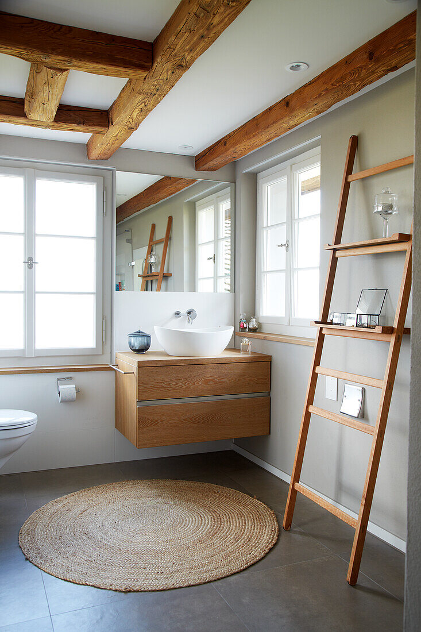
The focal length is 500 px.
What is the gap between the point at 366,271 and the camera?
2562 millimetres

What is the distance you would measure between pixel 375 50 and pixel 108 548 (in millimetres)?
2493

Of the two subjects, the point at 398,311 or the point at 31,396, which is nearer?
the point at 398,311

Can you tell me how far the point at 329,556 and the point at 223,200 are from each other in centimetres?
258

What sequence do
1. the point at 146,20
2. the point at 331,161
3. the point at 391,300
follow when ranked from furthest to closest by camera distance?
1. the point at 331,161
2. the point at 391,300
3. the point at 146,20

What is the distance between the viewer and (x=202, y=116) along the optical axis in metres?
3.00

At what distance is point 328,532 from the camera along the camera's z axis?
2562 millimetres

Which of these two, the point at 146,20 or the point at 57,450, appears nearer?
the point at 146,20

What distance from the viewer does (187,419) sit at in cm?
315

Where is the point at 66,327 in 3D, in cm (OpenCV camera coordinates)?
(-101, 8, 353)

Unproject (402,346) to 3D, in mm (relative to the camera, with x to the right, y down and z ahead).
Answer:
(872, 137, 2291)

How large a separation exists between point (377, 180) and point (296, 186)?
3.02 ft

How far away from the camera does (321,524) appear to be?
265 cm

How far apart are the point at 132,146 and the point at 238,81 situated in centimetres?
127

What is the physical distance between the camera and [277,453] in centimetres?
338

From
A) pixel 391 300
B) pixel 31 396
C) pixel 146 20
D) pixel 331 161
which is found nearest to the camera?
pixel 146 20

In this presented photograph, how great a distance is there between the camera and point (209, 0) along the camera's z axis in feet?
5.45

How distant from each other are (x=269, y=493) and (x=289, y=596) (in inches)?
41.0

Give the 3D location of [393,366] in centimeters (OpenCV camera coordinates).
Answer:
(78, 22, 214)

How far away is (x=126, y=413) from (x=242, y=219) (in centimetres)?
167

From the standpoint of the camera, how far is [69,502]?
2.87 metres

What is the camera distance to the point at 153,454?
12.3 feet

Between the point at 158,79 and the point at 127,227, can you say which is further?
the point at 127,227
